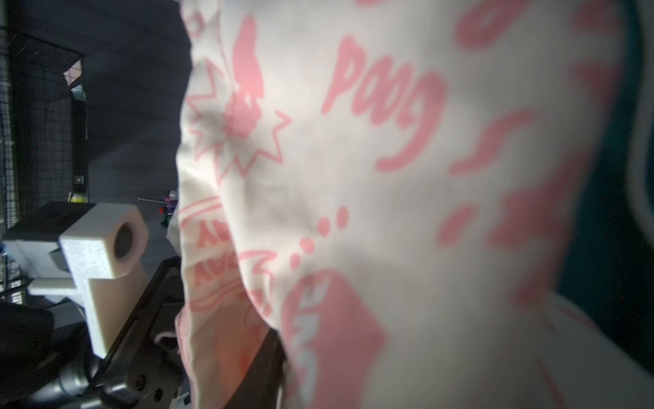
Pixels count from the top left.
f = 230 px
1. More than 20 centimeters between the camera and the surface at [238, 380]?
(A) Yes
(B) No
(B)
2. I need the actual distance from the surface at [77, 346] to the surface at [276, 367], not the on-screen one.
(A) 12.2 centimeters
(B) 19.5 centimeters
(B)
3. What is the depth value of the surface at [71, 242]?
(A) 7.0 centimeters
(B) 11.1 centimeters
(B)
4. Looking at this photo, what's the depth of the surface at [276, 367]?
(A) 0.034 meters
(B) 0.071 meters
(B)
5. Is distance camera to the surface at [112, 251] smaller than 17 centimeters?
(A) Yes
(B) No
(A)
